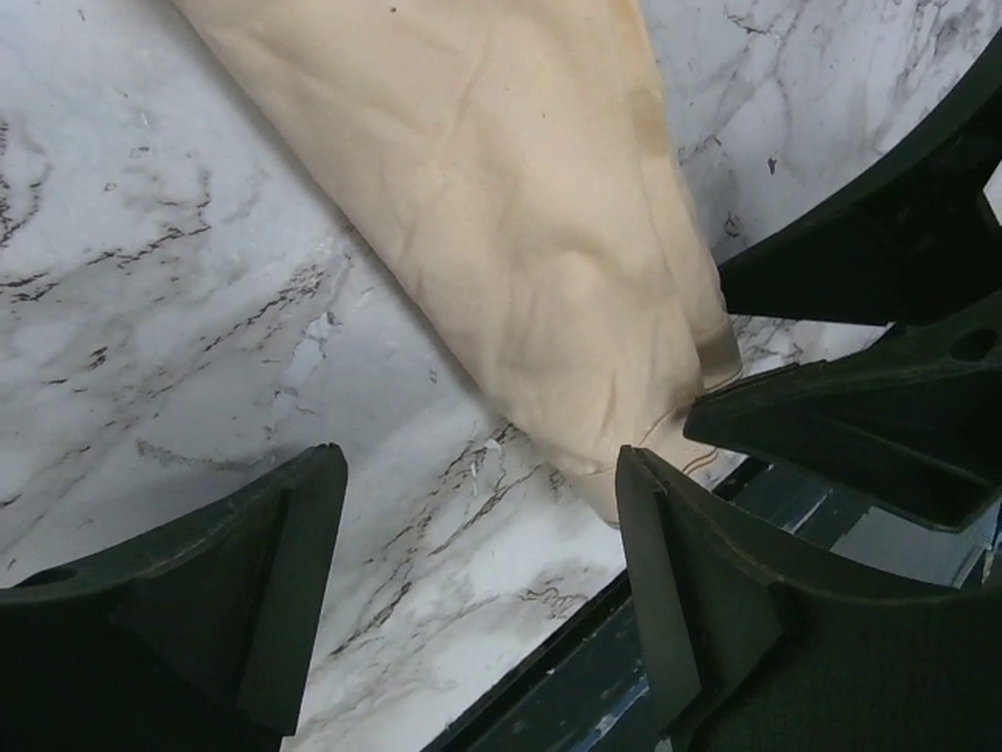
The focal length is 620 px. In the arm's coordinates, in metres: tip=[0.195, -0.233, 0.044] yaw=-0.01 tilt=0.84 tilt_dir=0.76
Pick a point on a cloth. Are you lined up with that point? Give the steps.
Cloth: pixel (486, 137)
Spot straight below the gripper: (409, 421)
Offset right in the picture ≈ 0.012 m
Offset up in the picture ≈ 0.074 m
Picture right, in the arm's axes = (cos(yaw), sin(yaw)) = (cos(-0.01), sin(-0.01)) = (1.000, -0.010)
Picture up, in the arm's axes = (-sin(yaw), cos(yaw)) = (0.010, 1.000)
Move = offset right × picture right + offset up × picture up = 0.012 × (1.000, -0.010) + 0.074 × (0.010, 1.000) = (0.013, 0.074) m
New position = tip + move = (0.195, -0.233) + (0.013, 0.074) = (0.208, -0.159) m
Length of the move = √(0.013² + 0.074²) = 0.075 m
Lined up (within 0.02 m)? 0.075 ≥ 0.02, so no
